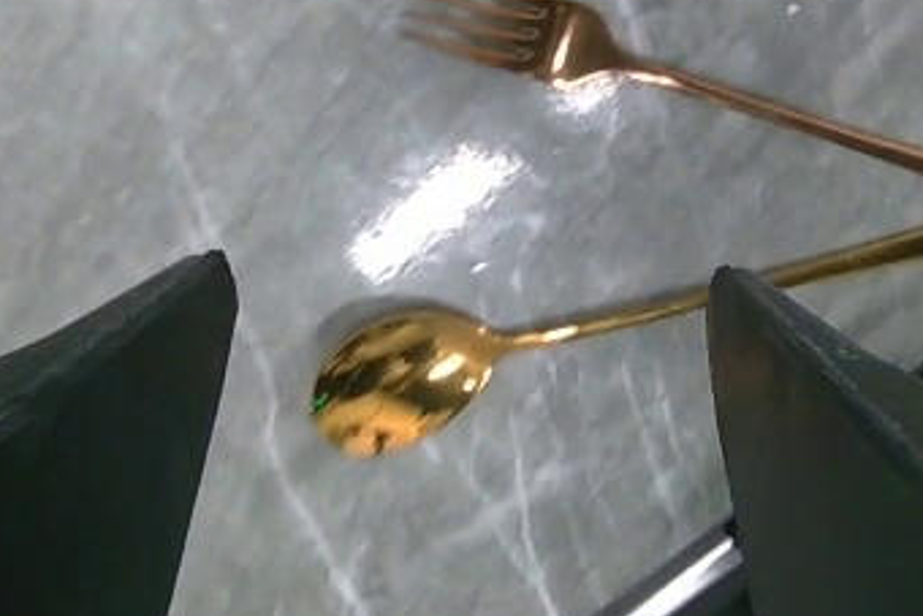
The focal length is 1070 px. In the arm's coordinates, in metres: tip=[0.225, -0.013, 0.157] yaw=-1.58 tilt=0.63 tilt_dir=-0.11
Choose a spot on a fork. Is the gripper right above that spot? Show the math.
Fork: at (509, 25)
Spot straight below the gripper: (453, 88)
Offset right in the picture ≈ 0.015 m
Offset up in the picture ≈ 0.018 m
Picture right, in the arm's axes = (cos(yaw), sin(yaw)) = (cos(-1.58), sin(-1.58)) = (-0.009, -1.000)
Picture up, in the arm's axes = (-sin(yaw), cos(yaw)) = (1.000, -0.009)
Move = offset right × picture right + offset up × picture up = 0.015 × (-0.009, -1.000) + 0.018 × (1.000, -0.009) = (0.018, -0.015) m
Goal = tip + move = (0.225, -0.013) + (0.018, -0.015) = (0.243, -0.028) m
Distance to move = √(0.018² + (-0.015)²) = 0.023 m
Lined up (within 0.02 m)? 0.023 ≥ 0.02, so no
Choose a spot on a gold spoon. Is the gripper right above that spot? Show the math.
Gold spoon: at (413, 364)
Spot straight below the gripper: (453, 88)
Offset right in the picture ≈ -0.011 m
Offset up in the picture ≈ -0.076 m
Picture right, in the arm's axes = (cos(yaw), sin(yaw)) = (cos(-1.58), sin(-1.58)) = (-0.009, -1.000)
Picture up, in the arm's axes = (-sin(yaw), cos(yaw)) = (1.000, -0.009)
Move = offset right × picture right + offset up × picture up = -0.011 × (-0.009, -1.000) + (-0.076) × (1.000, -0.009) = (-0.076, 0.012) m
Goal = tip + move = (0.225, -0.013) + (-0.076, 0.012) = (0.149, -0.001) m
Distance to move = √((-0.076)² + 0.012²) = 0.077 m
Lined up (within 0.02 m)? 0.077 ≥ 0.02, so no
